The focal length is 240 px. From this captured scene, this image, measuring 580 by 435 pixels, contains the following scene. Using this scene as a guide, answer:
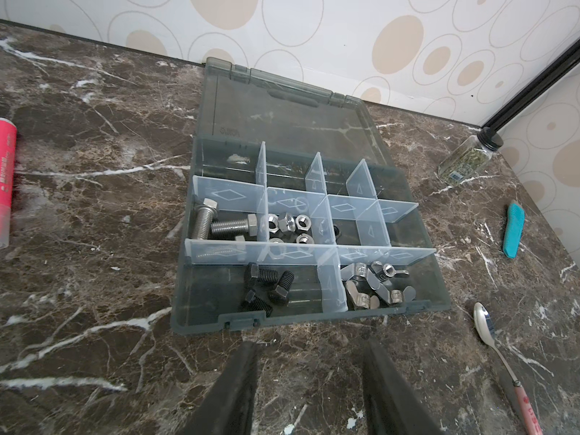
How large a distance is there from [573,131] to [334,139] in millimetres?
609

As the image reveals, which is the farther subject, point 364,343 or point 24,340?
point 364,343

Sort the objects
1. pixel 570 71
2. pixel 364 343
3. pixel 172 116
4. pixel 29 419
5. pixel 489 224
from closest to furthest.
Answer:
1. pixel 29 419
2. pixel 364 343
3. pixel 172 116
4. pixel 489 224
5. pixel 570 71

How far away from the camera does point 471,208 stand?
1.495ft

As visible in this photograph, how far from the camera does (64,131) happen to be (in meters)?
0.297

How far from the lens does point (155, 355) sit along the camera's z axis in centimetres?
22.3

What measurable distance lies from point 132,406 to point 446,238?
0.450 meters

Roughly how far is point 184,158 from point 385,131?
1.262 ft

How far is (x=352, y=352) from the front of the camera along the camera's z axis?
0.268m

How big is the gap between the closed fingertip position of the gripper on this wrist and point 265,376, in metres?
0.172

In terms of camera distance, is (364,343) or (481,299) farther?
(481,299)

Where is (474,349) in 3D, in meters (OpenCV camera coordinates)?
(0.251, 0.168, 0.311)

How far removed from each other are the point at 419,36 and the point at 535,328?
533 mm

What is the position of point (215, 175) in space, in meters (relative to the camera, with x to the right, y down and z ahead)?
(-0.094, -0.051, 0.325)

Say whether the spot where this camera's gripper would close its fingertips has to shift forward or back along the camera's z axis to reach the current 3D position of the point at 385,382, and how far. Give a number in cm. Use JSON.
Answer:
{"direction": "back", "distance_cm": 2.4}

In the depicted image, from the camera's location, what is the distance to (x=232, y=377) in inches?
2.96

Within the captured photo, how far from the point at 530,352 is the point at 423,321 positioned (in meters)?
0.193

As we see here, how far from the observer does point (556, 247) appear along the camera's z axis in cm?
48.1

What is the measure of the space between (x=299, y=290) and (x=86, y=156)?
0.276m

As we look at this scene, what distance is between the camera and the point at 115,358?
216 millimetres

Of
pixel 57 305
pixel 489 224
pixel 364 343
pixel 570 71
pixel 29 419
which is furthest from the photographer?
pixel 570 71

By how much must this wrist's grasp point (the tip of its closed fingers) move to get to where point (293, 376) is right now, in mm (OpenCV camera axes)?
(-2, 96, 148)

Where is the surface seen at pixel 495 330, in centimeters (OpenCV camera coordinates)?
(30.4, 15.6, 33.5)

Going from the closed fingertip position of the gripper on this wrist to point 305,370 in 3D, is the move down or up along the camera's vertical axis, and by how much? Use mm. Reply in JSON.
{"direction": "down", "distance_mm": 95}

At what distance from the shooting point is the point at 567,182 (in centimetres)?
53.6

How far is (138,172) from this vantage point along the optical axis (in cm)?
29.9

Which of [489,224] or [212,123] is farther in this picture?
[489,224]
